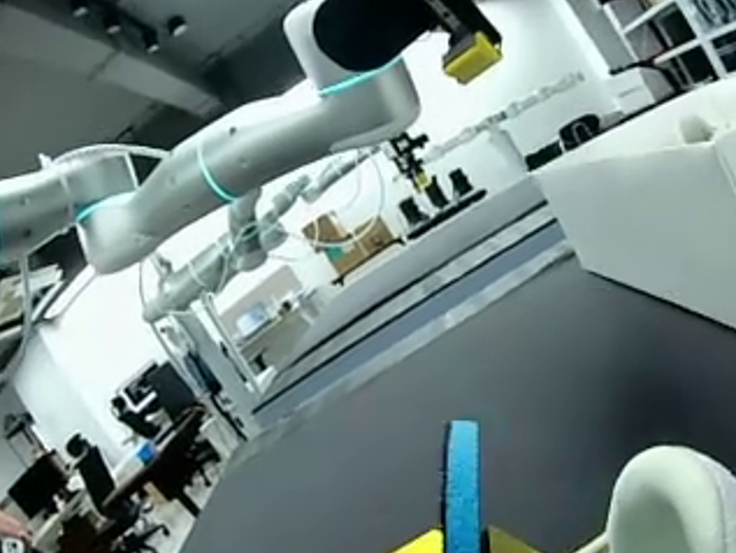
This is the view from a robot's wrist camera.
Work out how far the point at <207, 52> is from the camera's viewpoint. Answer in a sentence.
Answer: The point at <207, 52> appears at a camera distance of 423.2 cm.
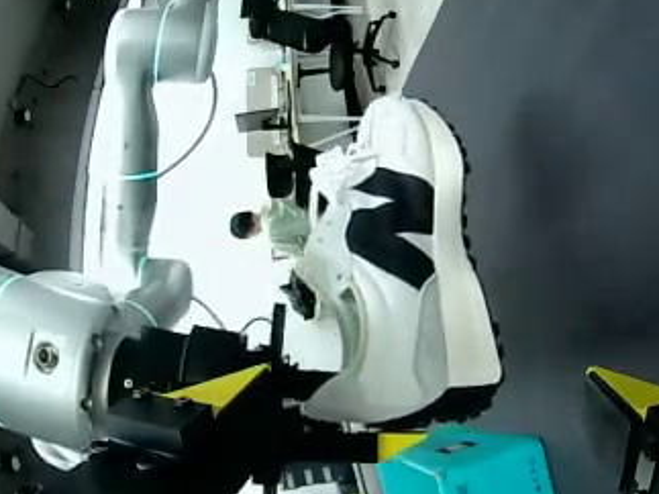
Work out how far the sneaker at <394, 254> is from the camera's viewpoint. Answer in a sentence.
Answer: The sneaker at <394, 254> appears at a camera distance of 27.5 cm.
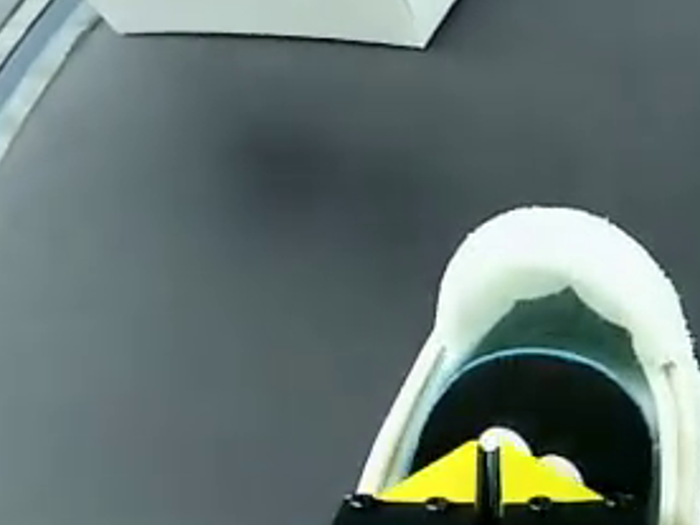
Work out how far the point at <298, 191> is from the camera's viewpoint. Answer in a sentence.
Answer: The point at <298, 191> appears at a camera distance of 27.7 cm.
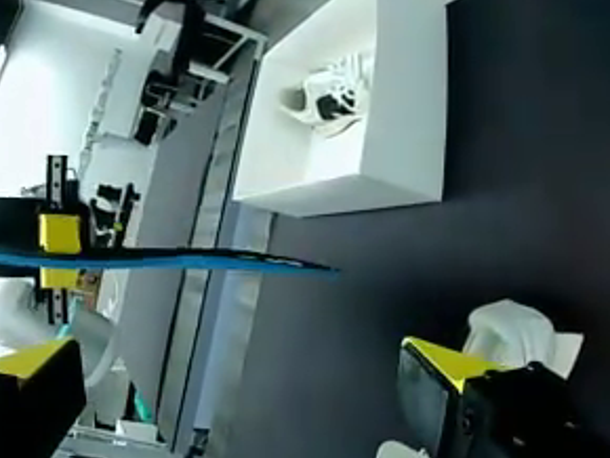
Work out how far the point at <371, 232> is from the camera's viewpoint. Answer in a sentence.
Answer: The point at <371, 232> appears at a camera distance of 66.6 cm.
